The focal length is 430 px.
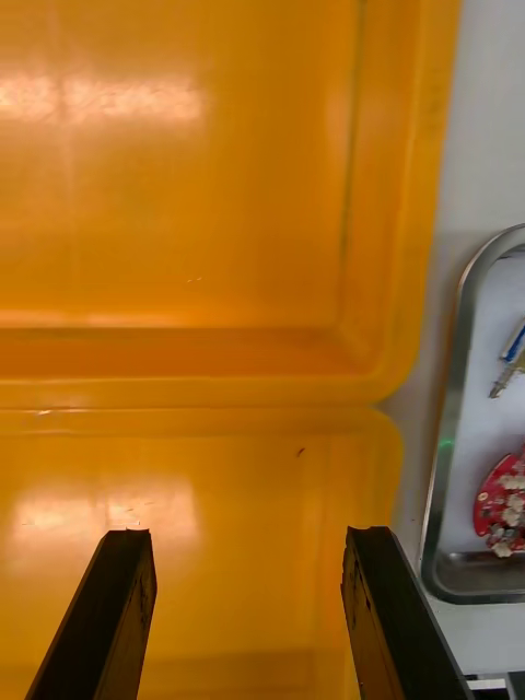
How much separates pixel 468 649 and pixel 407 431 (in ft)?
0.697

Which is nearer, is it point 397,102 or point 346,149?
point 397,102

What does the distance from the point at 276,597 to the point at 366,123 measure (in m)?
0.322

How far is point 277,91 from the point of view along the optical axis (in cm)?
22.3

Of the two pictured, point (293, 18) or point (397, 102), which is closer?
point (397, 102)

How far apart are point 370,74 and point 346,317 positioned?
127 mm

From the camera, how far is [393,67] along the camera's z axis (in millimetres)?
187

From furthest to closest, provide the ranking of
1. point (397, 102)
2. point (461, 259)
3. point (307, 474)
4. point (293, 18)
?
point (307, 474), point (461, 259), point (293, 18), point (397, 102)

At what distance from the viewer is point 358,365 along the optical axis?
0.211m

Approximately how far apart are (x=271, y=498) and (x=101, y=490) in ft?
0.372

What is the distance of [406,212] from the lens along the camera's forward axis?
0.181 m

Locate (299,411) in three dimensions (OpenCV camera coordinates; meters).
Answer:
(0.022, 0.034, 0.204)

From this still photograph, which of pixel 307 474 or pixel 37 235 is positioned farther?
pixel 307 474

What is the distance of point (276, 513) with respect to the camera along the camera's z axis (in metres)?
0.296

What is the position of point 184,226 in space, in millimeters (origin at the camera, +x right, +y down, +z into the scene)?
(-38, -62, 239)

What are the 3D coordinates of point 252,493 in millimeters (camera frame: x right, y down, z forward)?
(0, 104, 290)

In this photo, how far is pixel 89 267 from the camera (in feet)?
0.789

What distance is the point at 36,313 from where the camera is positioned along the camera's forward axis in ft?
0.805

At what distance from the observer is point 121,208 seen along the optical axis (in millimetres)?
234

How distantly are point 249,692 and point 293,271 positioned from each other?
0.339 metres

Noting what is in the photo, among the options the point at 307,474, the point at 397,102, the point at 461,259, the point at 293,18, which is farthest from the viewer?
the point at 307,474

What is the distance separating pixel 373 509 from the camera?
225 mm

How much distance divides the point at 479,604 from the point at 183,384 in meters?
0.275
